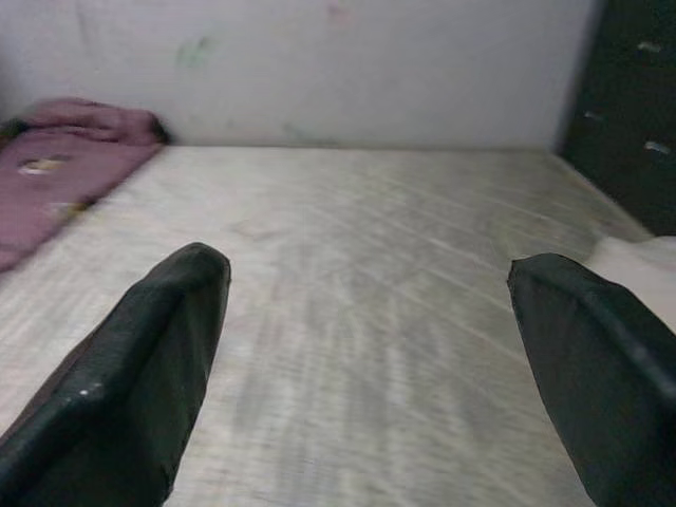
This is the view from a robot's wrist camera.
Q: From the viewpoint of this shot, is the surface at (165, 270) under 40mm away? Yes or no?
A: no
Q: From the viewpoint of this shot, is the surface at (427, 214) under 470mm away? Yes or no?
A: no
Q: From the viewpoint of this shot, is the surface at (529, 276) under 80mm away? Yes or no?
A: no
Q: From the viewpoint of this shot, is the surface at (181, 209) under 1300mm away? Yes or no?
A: yes
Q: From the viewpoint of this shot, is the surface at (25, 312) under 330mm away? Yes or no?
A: no
